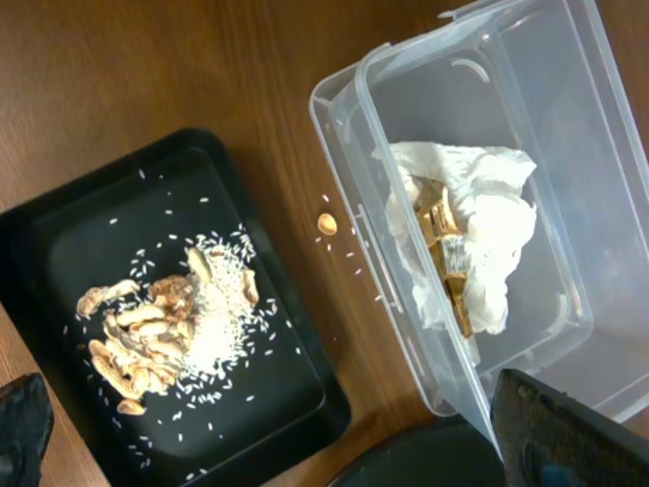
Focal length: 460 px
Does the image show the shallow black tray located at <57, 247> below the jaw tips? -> no
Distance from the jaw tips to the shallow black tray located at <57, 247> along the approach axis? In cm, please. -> around 24.2 centimeters
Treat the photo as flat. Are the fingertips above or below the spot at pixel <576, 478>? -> above
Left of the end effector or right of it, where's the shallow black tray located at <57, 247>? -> left
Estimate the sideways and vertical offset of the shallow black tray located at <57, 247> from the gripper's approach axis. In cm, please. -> left by 17.0 centimeters and down by 9.1 centimeters
